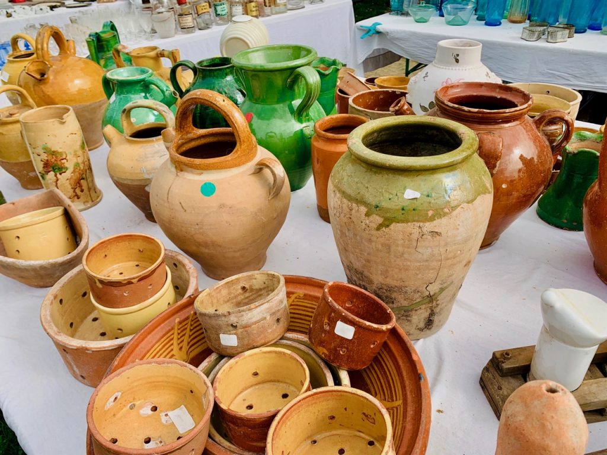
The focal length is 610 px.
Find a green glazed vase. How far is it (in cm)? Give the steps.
Location: (281, 103)
Edge pixels: (270, 45), (301, 187)
Size in the image = √((301 − 270)² + (187 − 45)²) = 145 px
Real size ≈ 28.1 cm
Distance = focal length × real size ÷ size in the image = 610 × 28.1 ÷ 145 = 118.2 cm
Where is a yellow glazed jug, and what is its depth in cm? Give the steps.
Location: (66, 82)
Edge pixels: (35, 36), (102, 142)
Size in the image = √((102 − 35)² + (142 − 36)²) = 125 px
Real size ≈ 29.5 cm
Distance = focal length × real size ÷ size in the image = 610 × 29.5 ÷ 125 = 144.0 cm
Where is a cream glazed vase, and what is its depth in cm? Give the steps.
Location: (219, 190)
Edge pixels: (195, 90), (237, 272)
Size in the image = √((237 − 195)² + (272 − 90)²) = 187 px
Real size ≈ 29.5 cm
Distance = focal length × real size ÷ size in the image = 610 × 29.5 ÷ 187 = 96.2 cm
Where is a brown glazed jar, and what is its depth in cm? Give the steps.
Location: (505, 144)
Edge pixels: (479, 82), (530, 205)
Size in the image = √((530 − 479)² + (205 − 82)²) = 133 px
Real size ≈ 21.2 cm
Distance = focal length × real size ÷ size in the image = 610 × 21.2 ÷ 133 = 97.2 cm
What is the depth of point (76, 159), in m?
1.228
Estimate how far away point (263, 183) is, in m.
0.973
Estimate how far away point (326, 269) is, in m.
1.091
